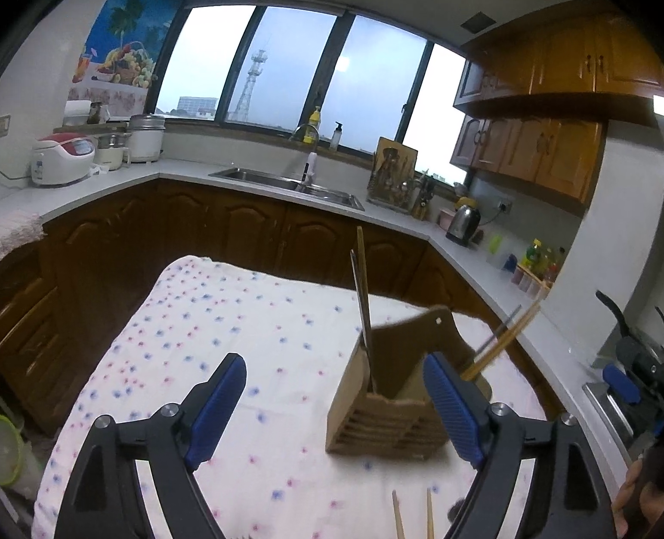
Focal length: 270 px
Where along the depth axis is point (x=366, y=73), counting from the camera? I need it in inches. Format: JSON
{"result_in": 60.7}
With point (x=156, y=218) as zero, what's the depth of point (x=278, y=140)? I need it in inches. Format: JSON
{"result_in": 16.5}
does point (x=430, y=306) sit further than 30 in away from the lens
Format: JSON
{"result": true}
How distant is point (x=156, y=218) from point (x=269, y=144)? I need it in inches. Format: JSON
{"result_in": 33.8}
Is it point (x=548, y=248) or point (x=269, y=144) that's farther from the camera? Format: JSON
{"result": "point (x=269, y=144)"}
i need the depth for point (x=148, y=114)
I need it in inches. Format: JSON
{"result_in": 43.5}
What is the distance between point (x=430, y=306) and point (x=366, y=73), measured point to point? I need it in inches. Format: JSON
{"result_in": 65.4}
